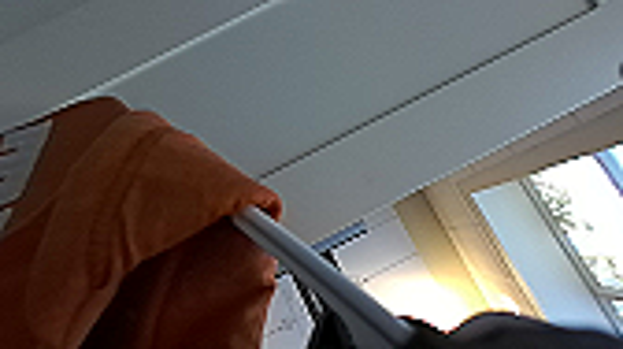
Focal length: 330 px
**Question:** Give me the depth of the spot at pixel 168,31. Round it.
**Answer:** 35 centimetres

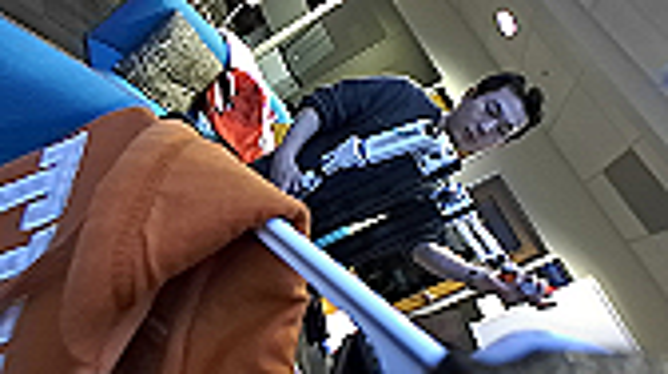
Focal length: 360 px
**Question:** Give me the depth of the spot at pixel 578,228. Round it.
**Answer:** 339 centimetres

